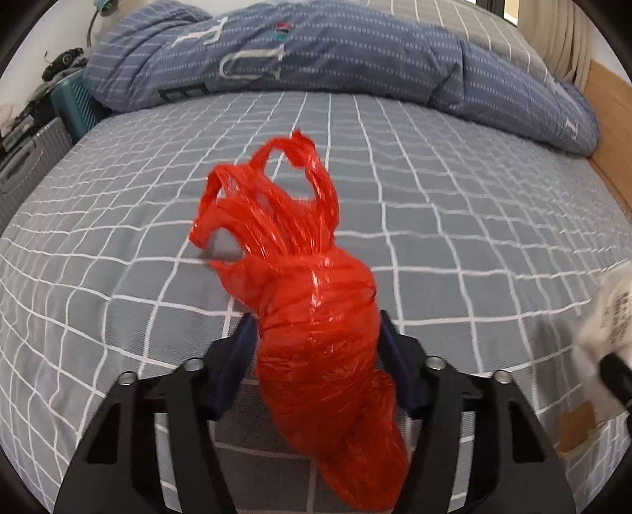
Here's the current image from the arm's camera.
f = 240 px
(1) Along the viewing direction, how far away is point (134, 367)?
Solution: 0.105 metres.
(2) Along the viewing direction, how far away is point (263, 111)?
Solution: 0.365 metres.
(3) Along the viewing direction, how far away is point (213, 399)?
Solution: 0.062 metres.
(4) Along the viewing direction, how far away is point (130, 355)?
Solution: 0.109 metres.
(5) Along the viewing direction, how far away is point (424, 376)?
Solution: 0.070 metres.
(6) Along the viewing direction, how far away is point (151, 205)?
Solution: 0.201 metres.
